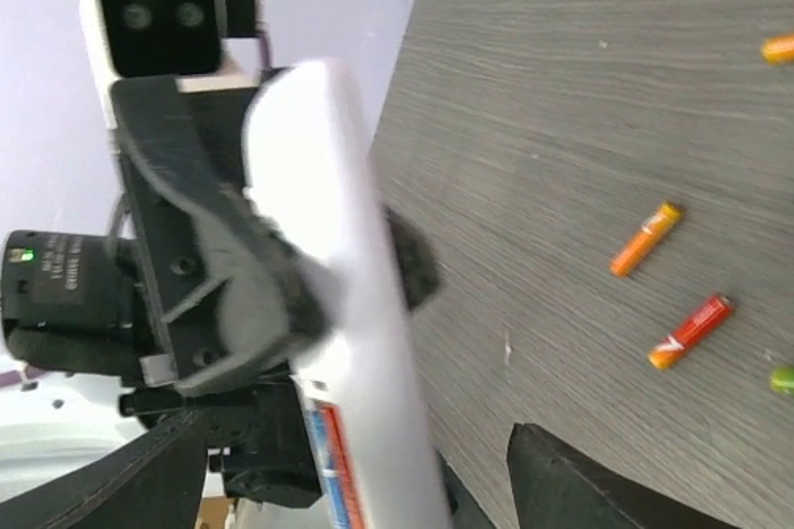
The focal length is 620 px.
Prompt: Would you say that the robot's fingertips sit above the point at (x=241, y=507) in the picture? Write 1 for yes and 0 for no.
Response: 1

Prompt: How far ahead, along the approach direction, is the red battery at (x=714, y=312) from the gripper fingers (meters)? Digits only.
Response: 0.10

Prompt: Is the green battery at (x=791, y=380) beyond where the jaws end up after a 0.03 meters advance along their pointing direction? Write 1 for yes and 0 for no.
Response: 1

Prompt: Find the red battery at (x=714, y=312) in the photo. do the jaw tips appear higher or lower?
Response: lower

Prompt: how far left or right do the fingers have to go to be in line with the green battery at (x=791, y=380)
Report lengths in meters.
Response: right by 0.16

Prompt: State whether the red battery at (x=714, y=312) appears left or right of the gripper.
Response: right

